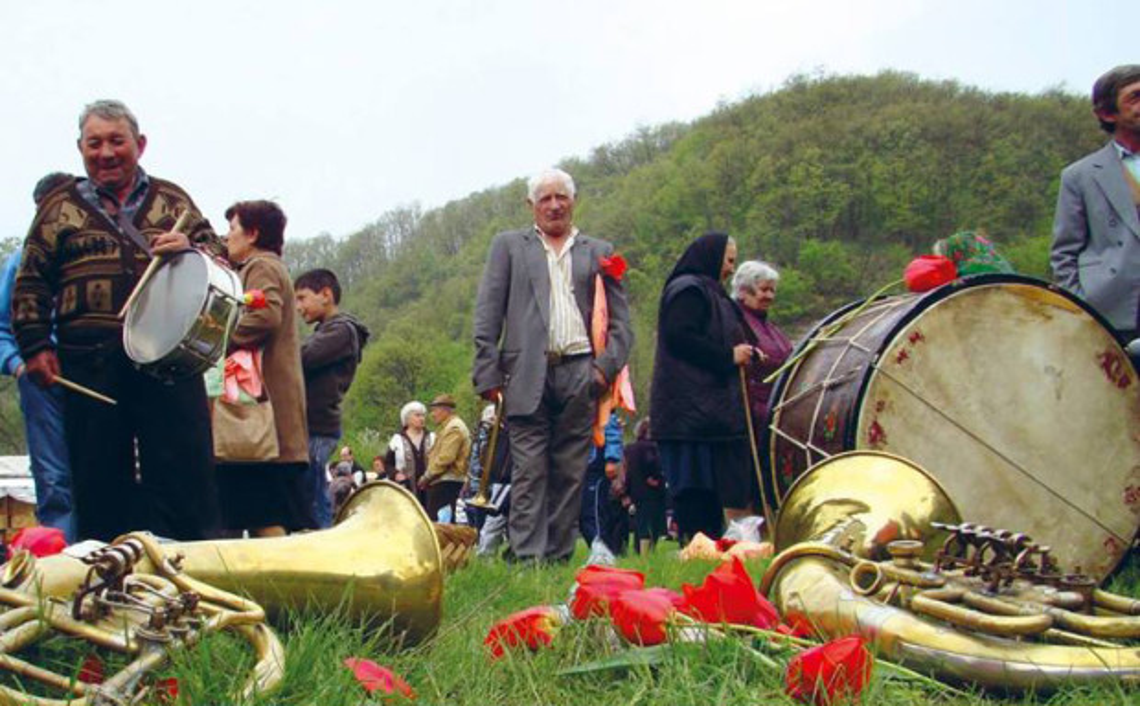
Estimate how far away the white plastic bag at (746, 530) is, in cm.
623.0
